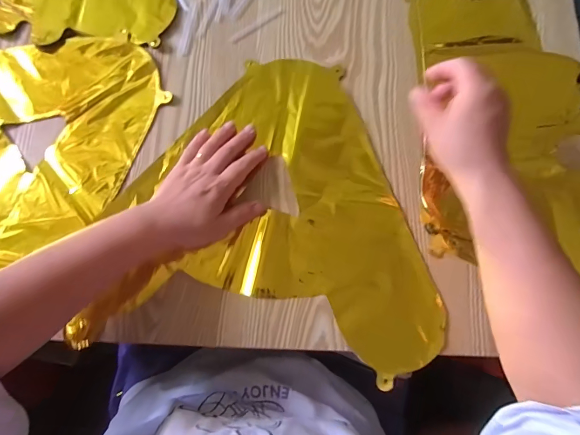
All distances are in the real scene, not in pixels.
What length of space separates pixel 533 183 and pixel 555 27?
20.9cm

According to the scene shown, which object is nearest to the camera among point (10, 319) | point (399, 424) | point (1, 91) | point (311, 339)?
point (10, 319)

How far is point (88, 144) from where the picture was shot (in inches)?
16.09

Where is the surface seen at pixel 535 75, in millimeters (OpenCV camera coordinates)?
(294, -172, 450)

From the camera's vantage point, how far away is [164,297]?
0.37 m

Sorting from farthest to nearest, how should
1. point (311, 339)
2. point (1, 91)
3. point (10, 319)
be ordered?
1. point (1, 91)
2. point (311, 339)
3. point (10, 319)

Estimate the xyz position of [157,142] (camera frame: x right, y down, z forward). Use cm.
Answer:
(-15.9, -8.9, 41.5)

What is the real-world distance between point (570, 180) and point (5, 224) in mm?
633

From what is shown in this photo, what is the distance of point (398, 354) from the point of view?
1.220 feet

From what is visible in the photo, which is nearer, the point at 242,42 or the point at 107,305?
the point at 107,305

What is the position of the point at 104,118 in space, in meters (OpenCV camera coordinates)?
(-0.226, -0.121, 0.420)

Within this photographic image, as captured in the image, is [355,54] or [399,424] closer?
[355,54]

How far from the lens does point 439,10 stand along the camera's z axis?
1.533ft

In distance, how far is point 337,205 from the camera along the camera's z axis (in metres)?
0.40

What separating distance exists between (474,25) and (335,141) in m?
0.24

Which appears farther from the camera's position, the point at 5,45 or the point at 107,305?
the point at 5,45

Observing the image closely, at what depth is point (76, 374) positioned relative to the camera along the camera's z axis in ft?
2.66

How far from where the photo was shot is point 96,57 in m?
0.43

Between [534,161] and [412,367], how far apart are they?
0.27 meters

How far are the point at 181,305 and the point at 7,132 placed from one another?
11.76 inches

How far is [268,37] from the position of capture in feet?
1.49

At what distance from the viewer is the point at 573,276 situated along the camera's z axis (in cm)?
29.5

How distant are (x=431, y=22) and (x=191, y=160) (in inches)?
13.85
